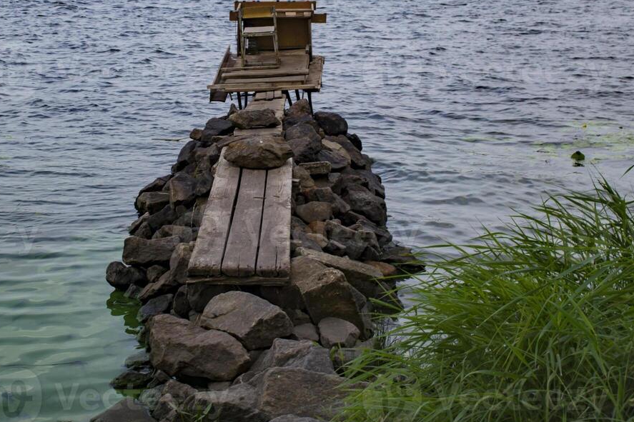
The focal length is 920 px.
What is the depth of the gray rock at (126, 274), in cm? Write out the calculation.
Edges: (106, 268), (146, 283)
Real span ~ 41.2 cm
Span in pixels = sqrt((146 - 106)**2 + (283 - 268)**2) = 43 px
Distance from the camera = focal length * real span / span in pixels = 920 * 41.2 / 43 = 881.5 cm
